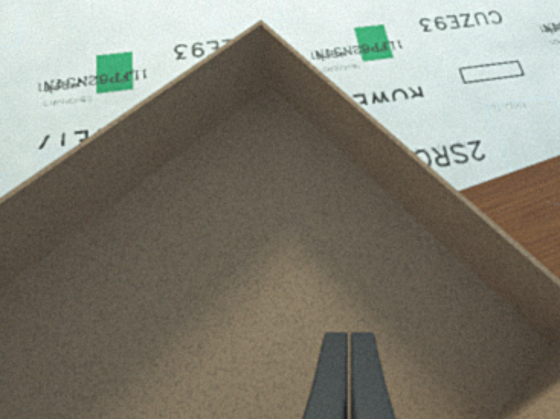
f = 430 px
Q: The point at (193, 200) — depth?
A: 30.9 cm
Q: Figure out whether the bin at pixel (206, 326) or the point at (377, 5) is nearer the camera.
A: The bin at pixel (206, 326)
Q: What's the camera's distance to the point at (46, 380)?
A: 28.0 cm
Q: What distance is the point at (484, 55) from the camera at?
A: 33.5 cm
